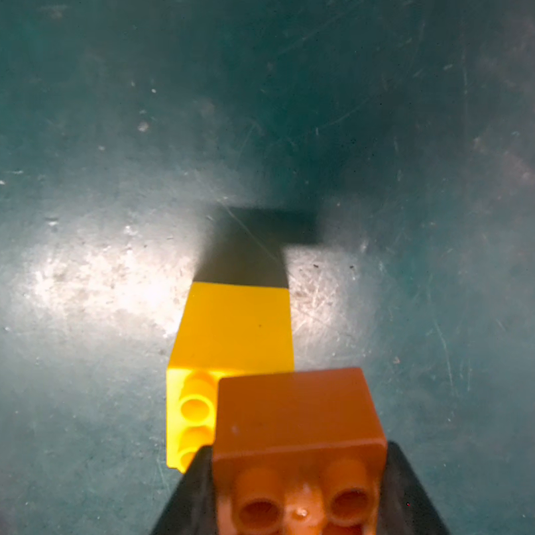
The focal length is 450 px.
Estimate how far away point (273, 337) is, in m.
0.126
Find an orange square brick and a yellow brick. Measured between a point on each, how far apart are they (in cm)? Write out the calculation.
Orange square brick: at (300, 443), depth ≈ 7.4 cm
Yellow brick: at (234, 337), depth ≈ 12.3 cm
Gap in the image plane ≈ 1.7 cm
Depth gap = 12.3 - 7.4 = 4.9 cm
Total distance = √(gap in the image plane² + depth gap²) = √(1.7² + 4.9²) = 5.2 cm
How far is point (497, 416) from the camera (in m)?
0.174
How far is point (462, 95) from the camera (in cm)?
12.9
